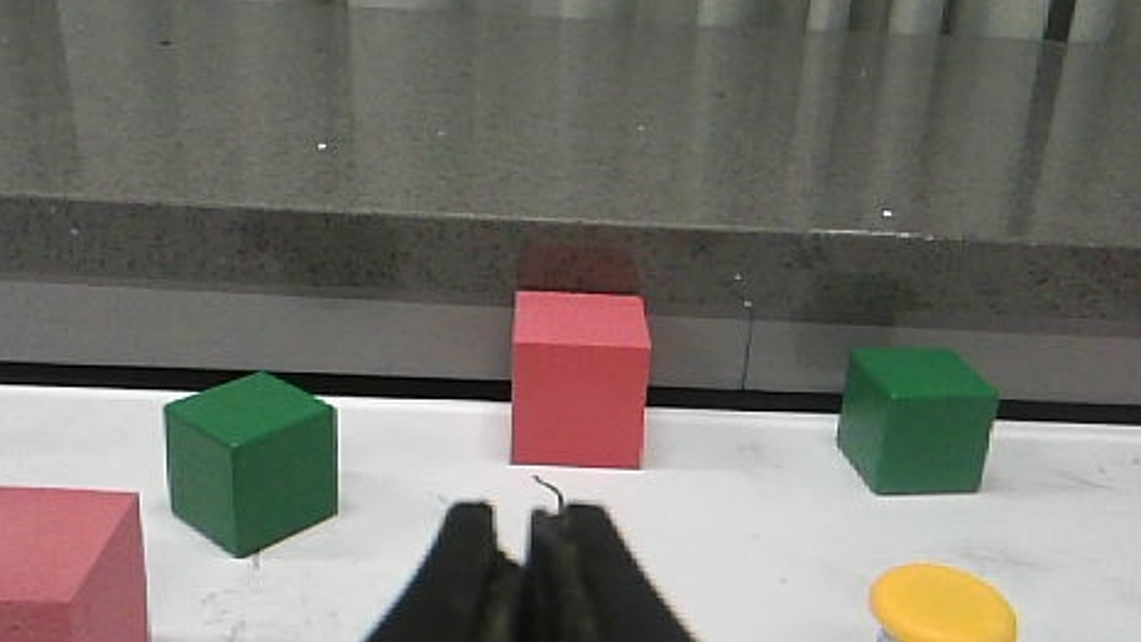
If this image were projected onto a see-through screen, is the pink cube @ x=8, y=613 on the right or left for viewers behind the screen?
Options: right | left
right
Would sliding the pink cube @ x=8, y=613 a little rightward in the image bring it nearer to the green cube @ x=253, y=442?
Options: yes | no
yes
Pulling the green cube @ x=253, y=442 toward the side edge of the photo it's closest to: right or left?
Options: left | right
left
